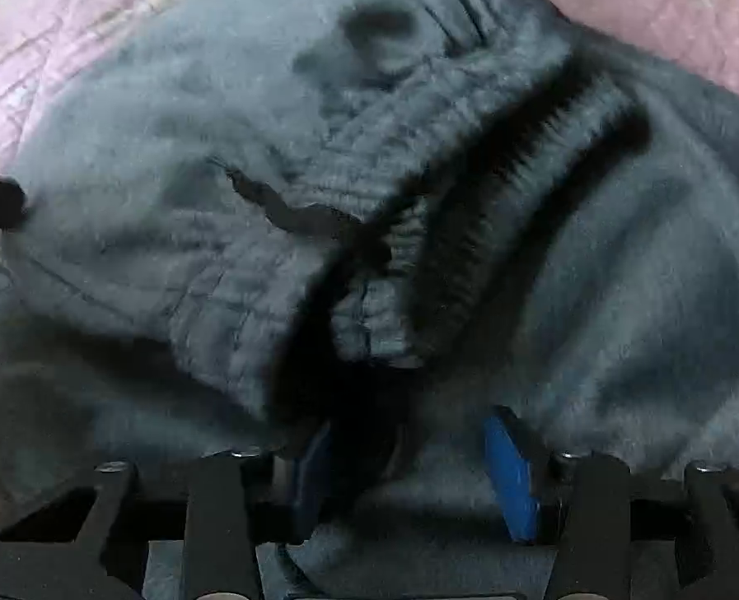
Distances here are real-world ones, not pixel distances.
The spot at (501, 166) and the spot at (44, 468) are 0.178m apart.
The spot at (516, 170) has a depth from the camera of 0.194m.
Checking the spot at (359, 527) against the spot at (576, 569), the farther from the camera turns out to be the spot at (359, 527).
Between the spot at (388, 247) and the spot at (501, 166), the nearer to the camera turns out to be the spot at (388, 247).
